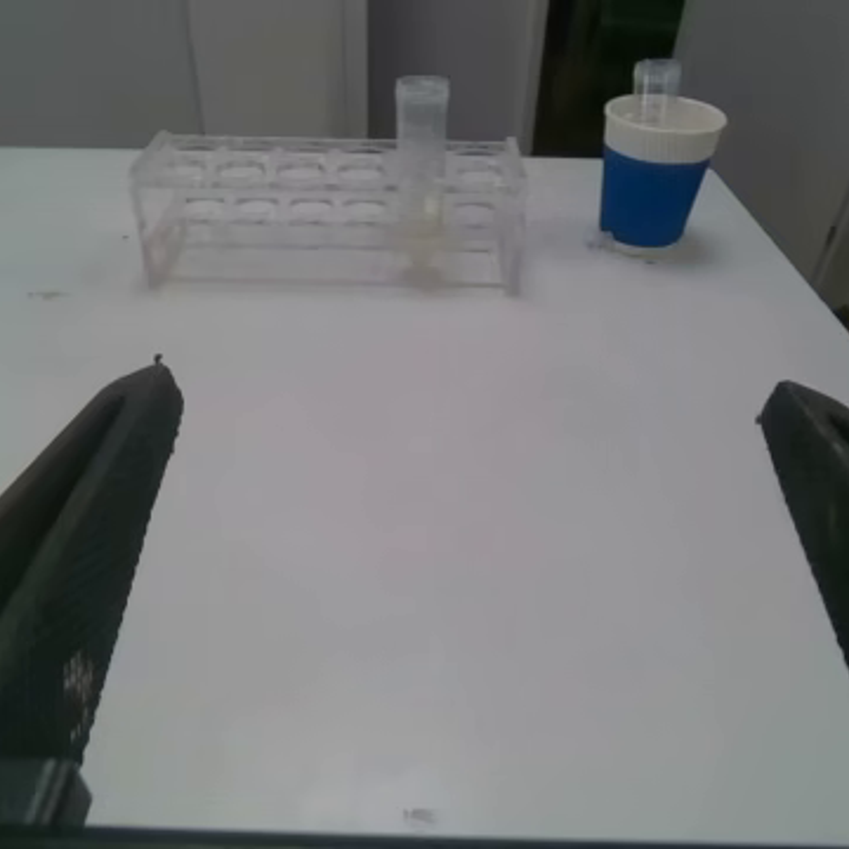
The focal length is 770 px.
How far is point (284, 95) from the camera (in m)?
1.17
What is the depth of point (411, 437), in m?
0.38
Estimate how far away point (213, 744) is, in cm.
25.8
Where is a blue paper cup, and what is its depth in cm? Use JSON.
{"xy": [656, 156], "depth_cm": 48.7}
